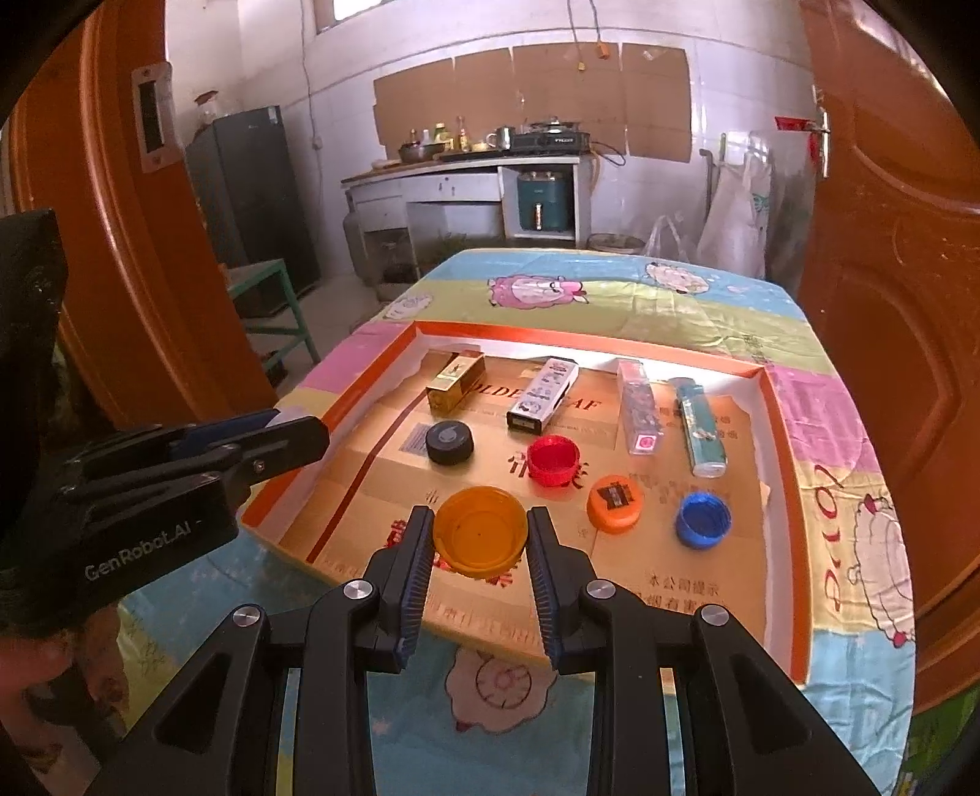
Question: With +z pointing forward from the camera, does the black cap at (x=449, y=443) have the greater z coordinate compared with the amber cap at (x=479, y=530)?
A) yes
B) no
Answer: A)

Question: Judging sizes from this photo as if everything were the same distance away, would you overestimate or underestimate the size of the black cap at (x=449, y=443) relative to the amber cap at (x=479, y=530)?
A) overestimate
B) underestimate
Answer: B)

